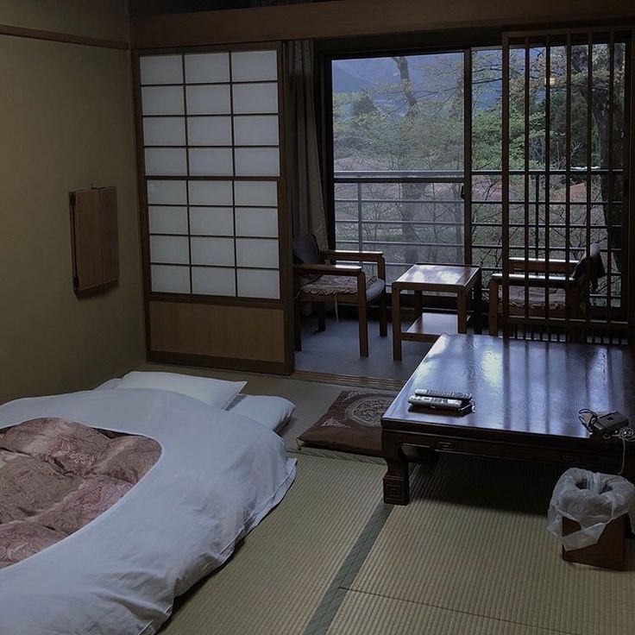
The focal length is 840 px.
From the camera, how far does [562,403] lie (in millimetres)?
3543

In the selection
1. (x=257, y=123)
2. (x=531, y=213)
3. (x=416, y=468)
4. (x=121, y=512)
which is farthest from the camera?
(x=531, y=213)

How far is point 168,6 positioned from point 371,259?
7.44ft

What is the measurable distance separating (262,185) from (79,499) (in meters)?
2.76

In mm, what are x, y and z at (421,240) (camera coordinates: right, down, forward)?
(843, -626, 6848)

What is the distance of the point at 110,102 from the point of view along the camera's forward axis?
5.20 metres

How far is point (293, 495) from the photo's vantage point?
364cm

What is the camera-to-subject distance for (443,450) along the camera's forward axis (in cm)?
338

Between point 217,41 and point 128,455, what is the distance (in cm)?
289

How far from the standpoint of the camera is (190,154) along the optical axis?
17.9ft

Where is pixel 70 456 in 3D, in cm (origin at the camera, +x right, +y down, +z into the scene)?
(-97, 55, 332)

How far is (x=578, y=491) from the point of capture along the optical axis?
2.97m

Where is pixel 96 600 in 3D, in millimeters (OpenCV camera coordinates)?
(-668, 856, 2549)

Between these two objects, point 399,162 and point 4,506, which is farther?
point 399,162

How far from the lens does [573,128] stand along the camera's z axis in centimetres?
604

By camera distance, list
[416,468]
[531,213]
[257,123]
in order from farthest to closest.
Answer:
1. [531,213]
2. [257,123]
3. [416,468]

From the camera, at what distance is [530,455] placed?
3.27 metres

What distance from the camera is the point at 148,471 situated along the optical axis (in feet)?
10.5

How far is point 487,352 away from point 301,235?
281 cm

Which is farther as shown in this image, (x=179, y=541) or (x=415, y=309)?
(x=415, y=309)

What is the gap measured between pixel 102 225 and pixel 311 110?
2.24m

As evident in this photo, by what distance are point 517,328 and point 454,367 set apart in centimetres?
136

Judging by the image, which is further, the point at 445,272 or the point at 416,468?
the point at 445,272
